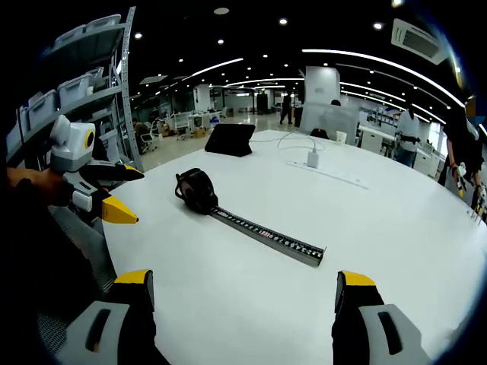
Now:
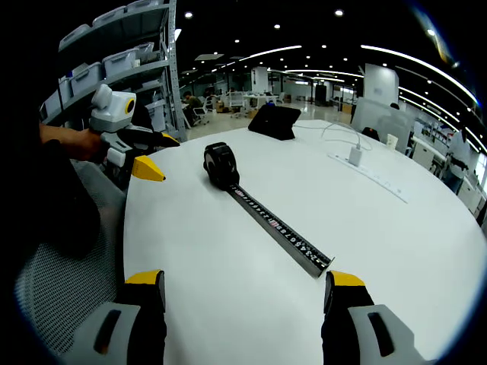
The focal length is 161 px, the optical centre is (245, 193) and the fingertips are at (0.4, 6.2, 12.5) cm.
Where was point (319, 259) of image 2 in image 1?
[314, 252]
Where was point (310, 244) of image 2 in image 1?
[302, 242]
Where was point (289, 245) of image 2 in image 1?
[284, 248]
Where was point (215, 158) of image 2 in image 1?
[193, 184]
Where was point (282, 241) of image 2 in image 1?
[277, 246]
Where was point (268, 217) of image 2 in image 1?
[258, 230]
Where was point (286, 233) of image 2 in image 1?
[279, 239]
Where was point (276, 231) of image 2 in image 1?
[269, 240]
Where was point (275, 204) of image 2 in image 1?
[257, 217]
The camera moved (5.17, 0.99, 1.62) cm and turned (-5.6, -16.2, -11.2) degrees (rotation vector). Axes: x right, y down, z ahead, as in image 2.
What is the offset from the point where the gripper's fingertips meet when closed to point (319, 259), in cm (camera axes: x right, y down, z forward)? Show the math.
Same point in image 1: (314, 252)
Lens distortion: large, but it has little effect on this depth
Without the rotation = (314, 252) rotated by (5.6, 16.2, 11.2) degrees = (358, 262)
Shift in x = 358 - 319 = 39 px
Pixels from centre = 358 - 245 = 113 px
Depth = (focal length × move right - pixels from centre × move ahead) / shift = (161 × 5.17 - 113 × 1.62) / 39 = (832.37 - 183.06) / 39 = 649.31 / 39 = 16.6 cm
Right of the camera ≈ 8.8 cm
Down from the camera ≈ 7.8 cm
From the fingertips = (right, down, depth) - fingertips = (8.8, 7.8, 16.6) - (0.4, 6.2, 12.5) = (8.4, 1.6, 4.1) cm
Between the fingers? no
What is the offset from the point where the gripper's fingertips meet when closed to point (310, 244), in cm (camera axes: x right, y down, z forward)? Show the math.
Same point in image 1: (302, 242)
Lens distortion: small
Without the rotation = (302, 242) rotated by (5.6, 16.2, 11.2) degrees = (346, 247)
Shift in x = 346 - 310 = 36 px
Pixels from centre = 346 - 245 = 101 px
Depth = (focal length × move right - pixels from centre × move ahead) / shift = (161 × 5.17 - 101 × 1.62) / 36 = (832.37 - 163.62) / 36 = 668.75 / 36 = 18.6 cm
Right of the camera ≈ 8.2 cm
Down from the camera ≈ 6.5 cm
From the fingertips = (right, down, depth) - fingertips = (8.2, 6.5, 18.6) - (0.4, 6.2, 12.5) = (7.8, 0.3, 6.1) cm
Between the fingers? no
